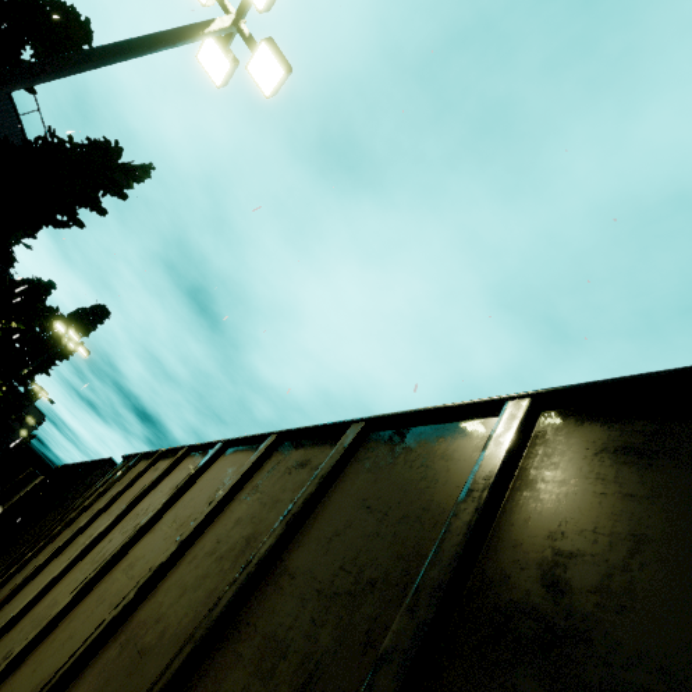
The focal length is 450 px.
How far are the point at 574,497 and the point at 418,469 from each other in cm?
81

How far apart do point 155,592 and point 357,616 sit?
188 cm

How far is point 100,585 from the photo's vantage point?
141 inches

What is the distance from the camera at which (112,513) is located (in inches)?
214

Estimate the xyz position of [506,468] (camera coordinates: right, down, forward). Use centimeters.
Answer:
(63, 49, 180)

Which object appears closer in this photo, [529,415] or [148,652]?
[529,415]

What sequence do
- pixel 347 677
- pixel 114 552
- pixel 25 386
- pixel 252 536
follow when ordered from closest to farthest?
pixel 347 677, pixel 252 536, pixel 114 552, pixel 25 386

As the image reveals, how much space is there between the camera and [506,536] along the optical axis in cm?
159

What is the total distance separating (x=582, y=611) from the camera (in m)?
1.23

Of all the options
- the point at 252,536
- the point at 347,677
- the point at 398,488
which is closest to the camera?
the point at 347,677

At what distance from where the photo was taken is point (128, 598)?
285 cm

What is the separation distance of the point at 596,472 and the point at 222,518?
2557 mm

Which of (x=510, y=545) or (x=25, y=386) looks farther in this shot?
(x=25, y=386)

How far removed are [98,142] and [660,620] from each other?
73.3 feet

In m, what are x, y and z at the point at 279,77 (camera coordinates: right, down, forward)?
(-1.19, -4.70, 7.92)

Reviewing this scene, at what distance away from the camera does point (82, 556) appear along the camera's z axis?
14.9 feet

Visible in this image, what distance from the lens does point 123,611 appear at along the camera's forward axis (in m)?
2.77

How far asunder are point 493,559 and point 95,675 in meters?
2.45

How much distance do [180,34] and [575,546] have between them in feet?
27.6

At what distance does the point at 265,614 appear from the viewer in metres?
2.01

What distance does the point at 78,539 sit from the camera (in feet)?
17.6

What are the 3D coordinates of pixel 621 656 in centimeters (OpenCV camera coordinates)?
(66, 75, 109)

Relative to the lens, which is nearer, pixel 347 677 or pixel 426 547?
pixel 347 677
